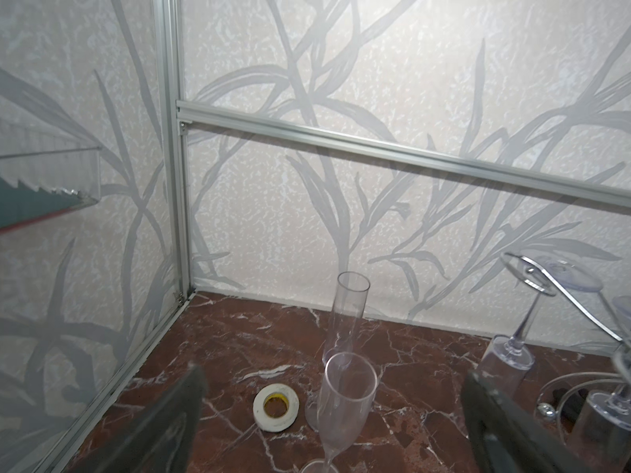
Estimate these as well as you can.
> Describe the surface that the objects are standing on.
They are on a dark reddish-brown surface with a pale-veined, marble-like pattern.
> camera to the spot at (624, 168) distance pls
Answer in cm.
52.8
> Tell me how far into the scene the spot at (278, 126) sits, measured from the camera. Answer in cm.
51.7
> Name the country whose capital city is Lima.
Peru
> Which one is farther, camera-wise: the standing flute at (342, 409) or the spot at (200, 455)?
spot at (200, 455)
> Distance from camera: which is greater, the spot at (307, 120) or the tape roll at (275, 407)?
spot at (307, 120)
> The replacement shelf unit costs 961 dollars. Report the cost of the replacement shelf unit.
The replacement shelf unit costs 961 dollars.
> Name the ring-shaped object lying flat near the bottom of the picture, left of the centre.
A roll of tape
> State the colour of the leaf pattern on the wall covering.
The leaf pattern is grey.
